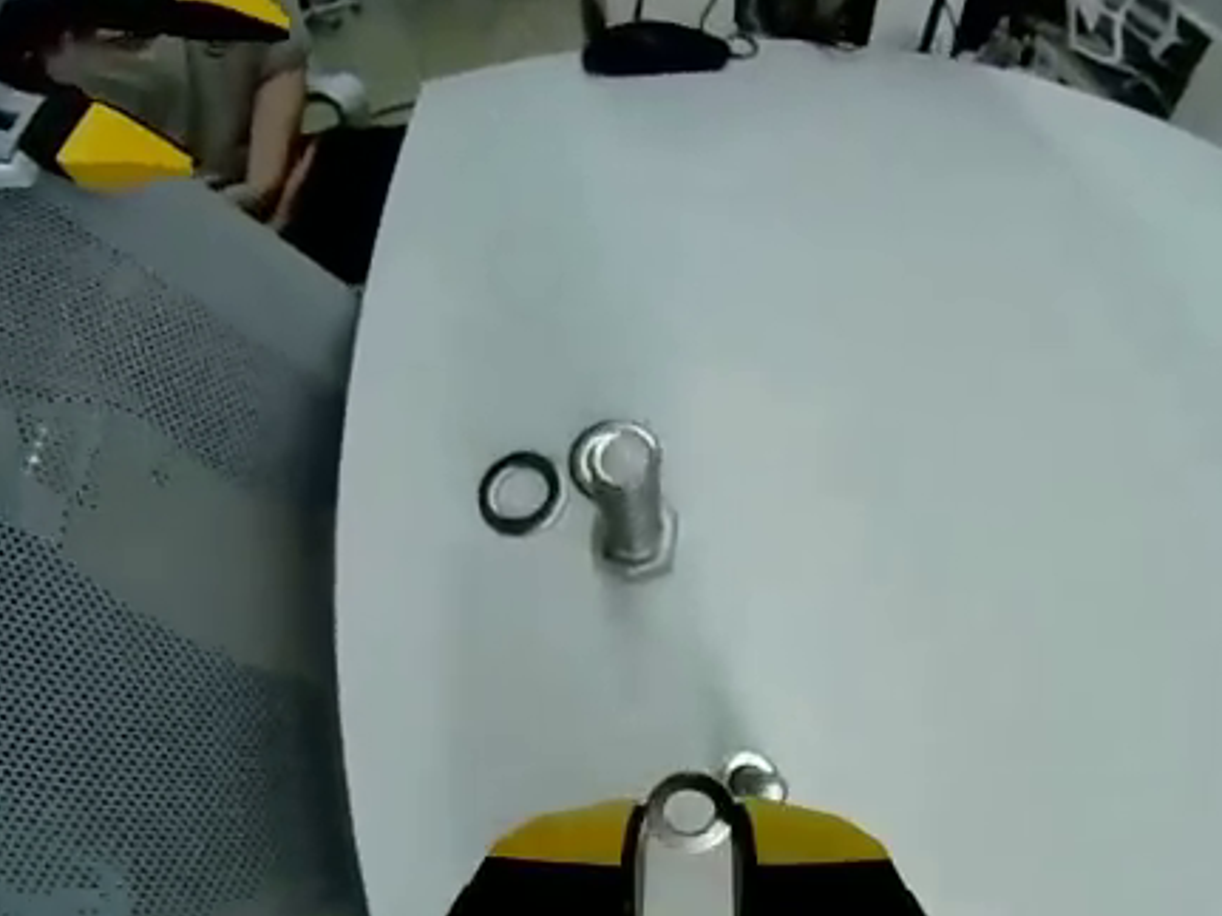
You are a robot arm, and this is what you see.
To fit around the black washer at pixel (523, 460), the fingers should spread 35 mm.
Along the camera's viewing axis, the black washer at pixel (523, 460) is 239 mm out.
